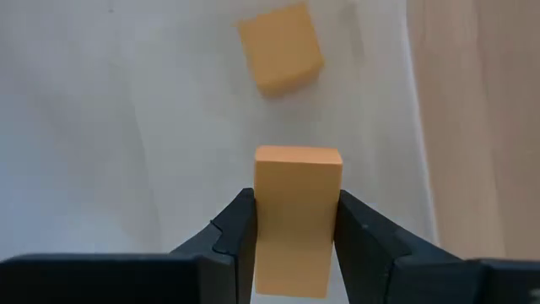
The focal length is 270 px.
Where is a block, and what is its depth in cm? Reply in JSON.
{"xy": [285, 62], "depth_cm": 13.2}
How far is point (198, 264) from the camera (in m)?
0.040
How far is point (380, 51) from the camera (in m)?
0.152
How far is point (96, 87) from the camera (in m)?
0.151
